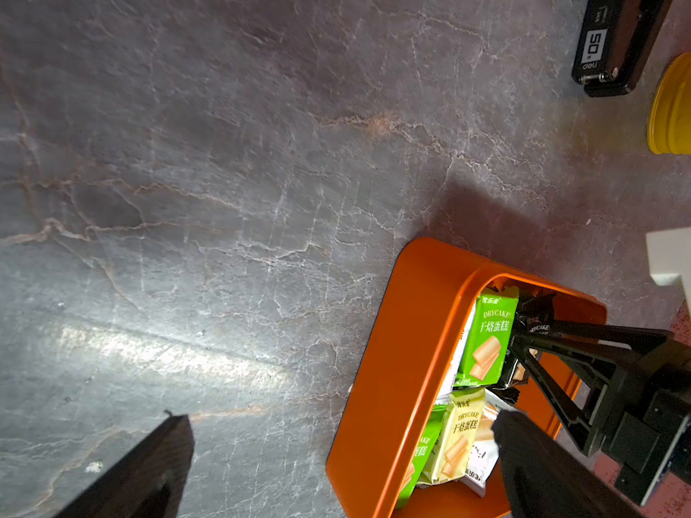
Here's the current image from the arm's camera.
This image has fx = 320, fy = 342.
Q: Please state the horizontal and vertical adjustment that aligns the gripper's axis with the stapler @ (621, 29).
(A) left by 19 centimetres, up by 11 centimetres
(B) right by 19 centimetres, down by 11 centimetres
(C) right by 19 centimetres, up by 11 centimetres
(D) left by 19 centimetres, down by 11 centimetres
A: (C)
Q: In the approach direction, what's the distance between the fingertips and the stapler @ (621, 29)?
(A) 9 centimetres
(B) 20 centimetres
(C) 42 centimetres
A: (B)
